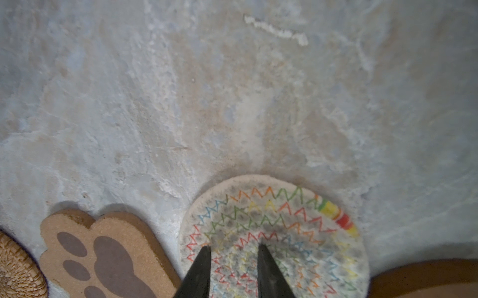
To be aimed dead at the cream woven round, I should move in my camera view up.
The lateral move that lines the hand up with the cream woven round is 2.2 cm right.
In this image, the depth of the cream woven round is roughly 9.0 cm.
